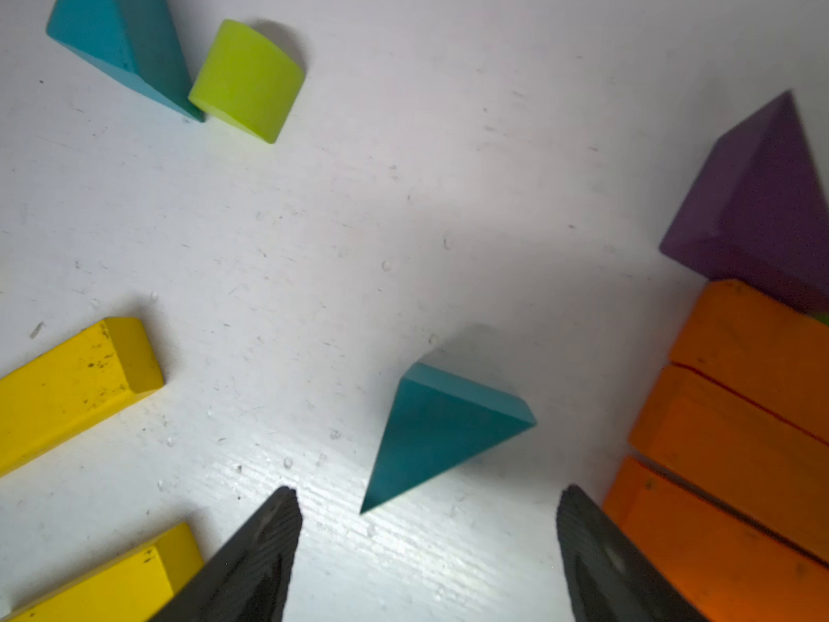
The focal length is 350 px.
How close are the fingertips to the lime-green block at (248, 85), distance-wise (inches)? Measured at the fingertips, my distance to the lime-green block at (248, 85) is 5.6 in.
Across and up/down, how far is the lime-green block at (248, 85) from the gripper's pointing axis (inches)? The in-plane displacement from the gripper axis to the lime-green block at (248, 85) amounts to 2.6 in to the left and 3.8 in up.
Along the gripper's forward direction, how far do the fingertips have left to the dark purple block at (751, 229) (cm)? The forward distance from the fingertips along the gripper's pointing direction to the dark purple block at (751, 229) is 3.5 cm.
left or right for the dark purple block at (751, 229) Horizontally, the dark purple block at (751, 229) is offset from the gripper to the right.
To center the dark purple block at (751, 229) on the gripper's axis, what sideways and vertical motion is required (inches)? The in-plane displacement from the gripper axis to the dark purple block at (751, 229) amounts to 3.5 in to the right and 2.4 in up.
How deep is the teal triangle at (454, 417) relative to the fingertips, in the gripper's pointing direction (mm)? In the pointing direction, the distance still to close between the jaws and the teal triangle at (454, 417) is 16 mm.
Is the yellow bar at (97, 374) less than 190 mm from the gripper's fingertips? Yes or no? yes
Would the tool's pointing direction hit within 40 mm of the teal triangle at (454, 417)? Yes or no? yes
